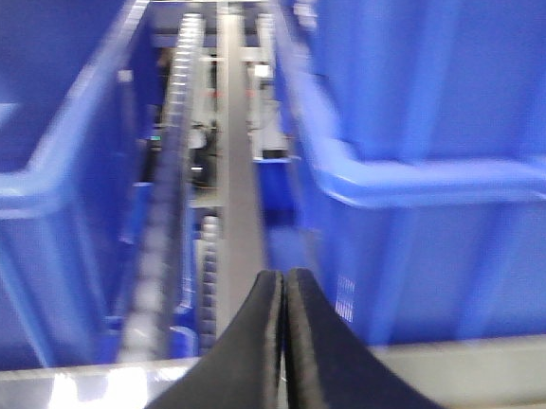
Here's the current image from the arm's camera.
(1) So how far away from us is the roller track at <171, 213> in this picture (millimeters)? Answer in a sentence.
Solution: Relative to the camera, the roller track at <171, 213> sits at a depth of 504 mm.
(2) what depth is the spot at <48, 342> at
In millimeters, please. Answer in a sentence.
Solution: Looking through the camera, the spot at <48, 342> is about 325 mm away.
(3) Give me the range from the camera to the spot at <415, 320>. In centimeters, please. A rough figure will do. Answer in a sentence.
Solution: The spot at <415, 320> sits 34 cm from the camera.
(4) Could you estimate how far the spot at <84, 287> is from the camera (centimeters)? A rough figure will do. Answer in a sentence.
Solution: The range from the camera to the spot at <84, 287> is 32 cm.
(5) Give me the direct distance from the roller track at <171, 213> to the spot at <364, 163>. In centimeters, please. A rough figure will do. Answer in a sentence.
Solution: A straight line from the roller track at <171, 213> to the spot at <364, 163> would be 29 cm long.
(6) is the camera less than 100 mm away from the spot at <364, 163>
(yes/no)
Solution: no
